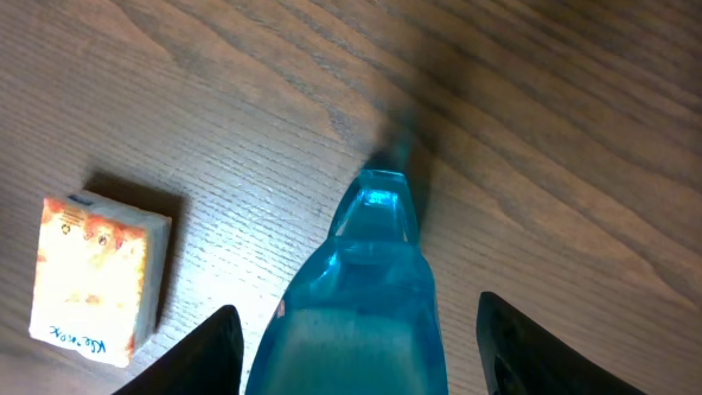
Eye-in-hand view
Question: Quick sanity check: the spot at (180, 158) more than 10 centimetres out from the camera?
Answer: yes

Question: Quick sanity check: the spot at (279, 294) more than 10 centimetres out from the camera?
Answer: yes

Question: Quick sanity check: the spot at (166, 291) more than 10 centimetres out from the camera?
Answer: yes

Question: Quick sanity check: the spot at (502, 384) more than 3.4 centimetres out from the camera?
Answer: yes

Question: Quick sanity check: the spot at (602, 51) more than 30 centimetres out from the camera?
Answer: no

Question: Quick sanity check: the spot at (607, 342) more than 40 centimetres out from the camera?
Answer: no

